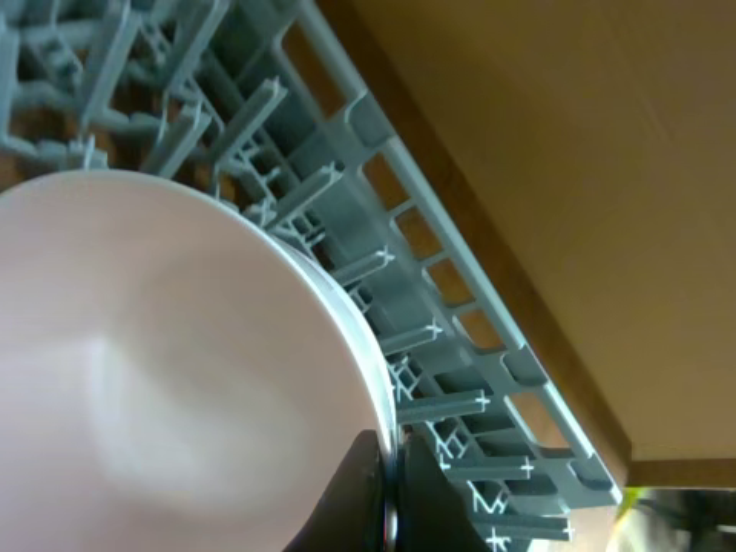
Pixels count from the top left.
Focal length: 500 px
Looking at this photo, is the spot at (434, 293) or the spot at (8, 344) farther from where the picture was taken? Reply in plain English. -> Looks like the spot at (434, 293).
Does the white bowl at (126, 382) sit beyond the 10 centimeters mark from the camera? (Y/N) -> Y
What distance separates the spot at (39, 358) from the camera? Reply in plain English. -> I'd estimate 14.1 centimeters.
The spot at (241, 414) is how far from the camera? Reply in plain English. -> Close to 15.6 centimeters.
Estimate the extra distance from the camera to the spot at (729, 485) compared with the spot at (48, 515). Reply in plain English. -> Approximately 36.1 centimeters.
